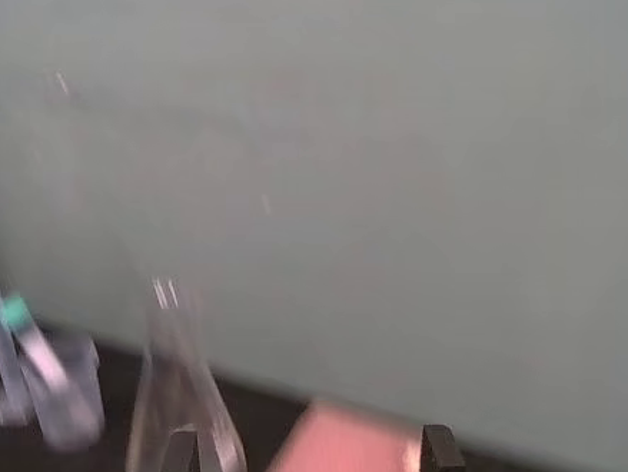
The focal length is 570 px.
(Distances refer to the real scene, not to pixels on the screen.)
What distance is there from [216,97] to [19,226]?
38.4 cm

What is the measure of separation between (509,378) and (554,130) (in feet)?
0.808

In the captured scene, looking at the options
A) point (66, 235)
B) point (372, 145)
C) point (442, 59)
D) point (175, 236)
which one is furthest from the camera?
point (66, 235)

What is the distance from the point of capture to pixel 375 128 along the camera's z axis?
1.722 feet

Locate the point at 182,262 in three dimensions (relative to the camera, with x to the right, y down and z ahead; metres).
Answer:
(-0.159, 0.032, 0.673)

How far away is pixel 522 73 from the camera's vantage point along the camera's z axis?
1.520 ft

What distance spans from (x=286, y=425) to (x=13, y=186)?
487 millimetres

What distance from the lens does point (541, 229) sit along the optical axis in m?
0.503

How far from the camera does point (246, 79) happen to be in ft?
1.825

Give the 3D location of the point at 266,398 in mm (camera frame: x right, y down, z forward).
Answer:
(-53, 182, 625)

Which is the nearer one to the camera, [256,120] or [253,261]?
[256,120]

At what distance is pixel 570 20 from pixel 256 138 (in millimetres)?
293

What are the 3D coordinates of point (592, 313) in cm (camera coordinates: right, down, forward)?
(24.7, 7.0, 51.4)

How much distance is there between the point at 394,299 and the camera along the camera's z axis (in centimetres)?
58.4

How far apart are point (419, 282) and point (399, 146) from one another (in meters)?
0.137

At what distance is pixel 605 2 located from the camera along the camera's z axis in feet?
1.404

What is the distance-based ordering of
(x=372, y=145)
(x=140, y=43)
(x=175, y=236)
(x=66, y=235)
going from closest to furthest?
(x=372, y=145)
(x=140, y=43)
(x=175, y=236)
(x=66, y=235)

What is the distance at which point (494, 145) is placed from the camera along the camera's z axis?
0.492m

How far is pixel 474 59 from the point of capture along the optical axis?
0.473m

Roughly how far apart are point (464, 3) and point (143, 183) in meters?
0.393

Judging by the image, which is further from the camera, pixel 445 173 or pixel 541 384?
pixel 541 384

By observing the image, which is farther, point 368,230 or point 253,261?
point 253,261

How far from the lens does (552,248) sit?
50.5 centimetres
